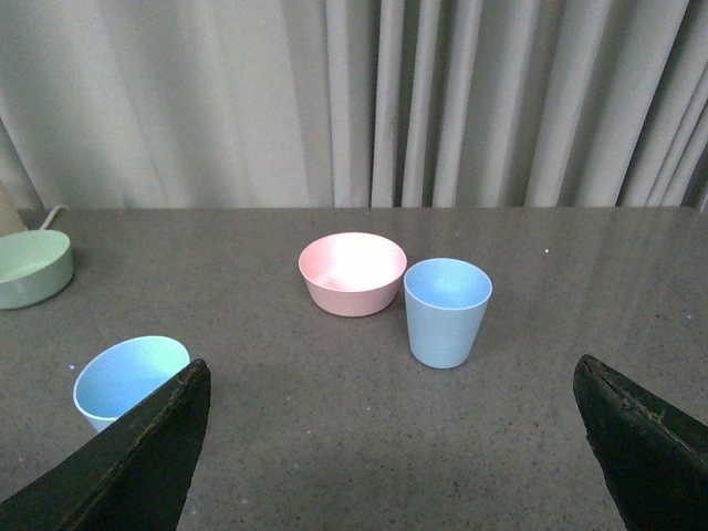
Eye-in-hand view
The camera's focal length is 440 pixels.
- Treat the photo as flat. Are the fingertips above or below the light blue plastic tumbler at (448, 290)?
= below
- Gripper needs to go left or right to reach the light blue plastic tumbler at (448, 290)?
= right
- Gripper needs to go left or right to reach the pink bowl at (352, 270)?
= left
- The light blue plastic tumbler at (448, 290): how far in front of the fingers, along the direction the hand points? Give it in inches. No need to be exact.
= 11
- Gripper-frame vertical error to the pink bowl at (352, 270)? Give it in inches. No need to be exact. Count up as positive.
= -8
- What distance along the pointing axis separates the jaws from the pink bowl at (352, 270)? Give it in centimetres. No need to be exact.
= 39
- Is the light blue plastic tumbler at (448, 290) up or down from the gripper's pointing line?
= down
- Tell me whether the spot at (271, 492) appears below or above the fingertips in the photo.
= below
